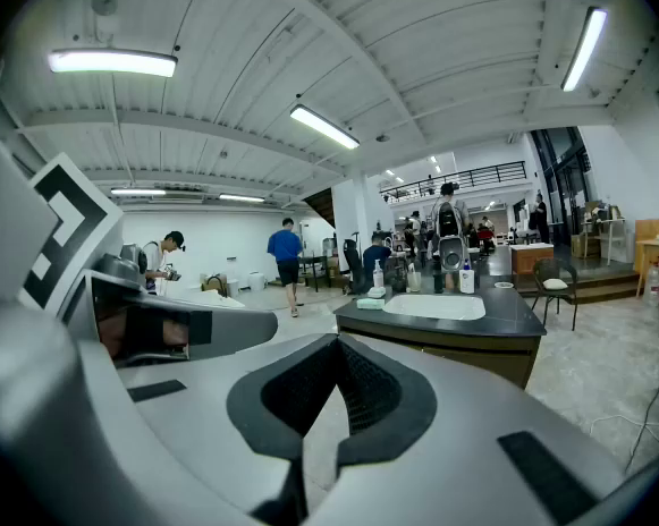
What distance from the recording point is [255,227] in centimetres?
535.0

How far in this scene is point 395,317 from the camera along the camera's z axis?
2.077ft

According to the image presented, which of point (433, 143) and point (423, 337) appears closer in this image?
point (423, 337)

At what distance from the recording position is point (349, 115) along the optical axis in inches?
74.87

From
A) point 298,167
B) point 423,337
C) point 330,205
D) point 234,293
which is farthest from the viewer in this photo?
point 330,205

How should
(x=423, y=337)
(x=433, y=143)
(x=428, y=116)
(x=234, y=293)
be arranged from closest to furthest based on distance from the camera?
(x=423, y=337) < (x=428, y=116) < (x=433, y=143) < (x=234, y=293)

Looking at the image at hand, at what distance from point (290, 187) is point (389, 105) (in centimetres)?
343.9

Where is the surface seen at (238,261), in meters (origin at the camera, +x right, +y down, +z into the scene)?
(-2.822, -0.025, 5.032)

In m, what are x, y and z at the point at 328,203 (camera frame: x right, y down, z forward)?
(-0.046, -1.906, 5.279)

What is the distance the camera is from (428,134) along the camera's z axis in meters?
2.24

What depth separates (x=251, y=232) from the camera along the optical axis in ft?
17.27

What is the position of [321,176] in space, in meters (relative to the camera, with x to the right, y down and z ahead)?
(-0.216, -2.176, 3.990)

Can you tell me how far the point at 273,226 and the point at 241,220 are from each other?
1.14m

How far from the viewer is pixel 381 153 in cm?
299.6

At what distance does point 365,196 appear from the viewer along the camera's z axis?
11.603ft

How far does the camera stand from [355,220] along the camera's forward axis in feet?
13.66

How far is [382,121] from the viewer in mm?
2043

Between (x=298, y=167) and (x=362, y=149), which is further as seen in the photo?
(x=298, y=167)

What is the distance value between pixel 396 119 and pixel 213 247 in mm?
5350

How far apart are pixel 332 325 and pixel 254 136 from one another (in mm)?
3007

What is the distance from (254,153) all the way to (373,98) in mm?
2216

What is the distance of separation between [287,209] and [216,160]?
123.16 inches

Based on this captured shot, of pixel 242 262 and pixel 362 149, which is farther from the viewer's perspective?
pixel 242 262
